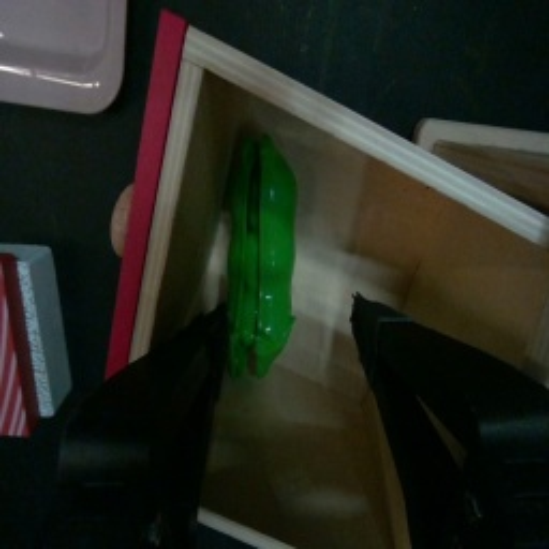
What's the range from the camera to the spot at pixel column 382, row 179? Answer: The camera is 0.167 metres from the spot at pixel column 382, row 179.
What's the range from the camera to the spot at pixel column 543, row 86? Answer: The camera is 0.160 metres from the spot at pixel column 543, row 86.
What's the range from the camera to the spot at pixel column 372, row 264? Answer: The camera is 0.179 metres from the spot at pixel column 372, row 264.
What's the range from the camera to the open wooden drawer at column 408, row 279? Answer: The camera is 0.180 metres from the open wooden drawer at column 408, row 279.
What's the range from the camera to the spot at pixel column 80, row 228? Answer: The camera is 0.173 metres from the spot at pixel column 80, row 228.
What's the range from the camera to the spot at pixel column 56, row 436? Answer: The camera is 0.206 metres from the spot at pixel column 56, row 436.
